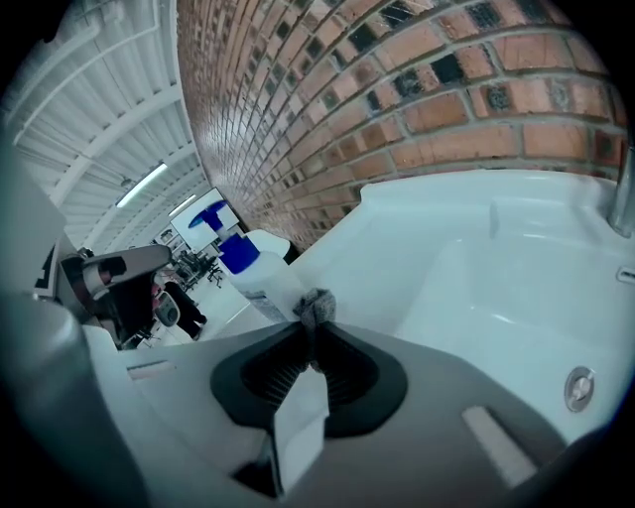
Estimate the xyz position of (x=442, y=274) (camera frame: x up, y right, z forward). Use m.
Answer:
(-0.028, 0.151, 0.147)

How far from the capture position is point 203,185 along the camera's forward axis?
307.7cm

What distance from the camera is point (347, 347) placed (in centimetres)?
7.2

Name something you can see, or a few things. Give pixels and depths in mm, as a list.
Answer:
- soap dispenser [250, 275]: 106 mm
- small grey cloth [316, 307]: 105 mm

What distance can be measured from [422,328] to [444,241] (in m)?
0.132

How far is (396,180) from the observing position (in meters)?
0.287

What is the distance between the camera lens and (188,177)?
104.33 inches

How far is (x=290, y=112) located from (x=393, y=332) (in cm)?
55.4

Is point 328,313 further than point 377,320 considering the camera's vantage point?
No

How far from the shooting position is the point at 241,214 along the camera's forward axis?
2.251 meters

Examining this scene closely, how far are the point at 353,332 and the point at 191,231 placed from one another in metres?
3.295

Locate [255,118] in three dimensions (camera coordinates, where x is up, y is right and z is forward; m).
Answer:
(0.524, -0.238, 0.454)

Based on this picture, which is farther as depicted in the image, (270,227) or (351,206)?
(270,227)

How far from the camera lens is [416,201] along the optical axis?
10.10 inches

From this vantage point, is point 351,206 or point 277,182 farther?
point 277,182

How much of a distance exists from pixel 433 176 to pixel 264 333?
0.343 meters

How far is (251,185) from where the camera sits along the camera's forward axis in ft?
3.302

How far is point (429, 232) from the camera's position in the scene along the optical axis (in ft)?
0.669
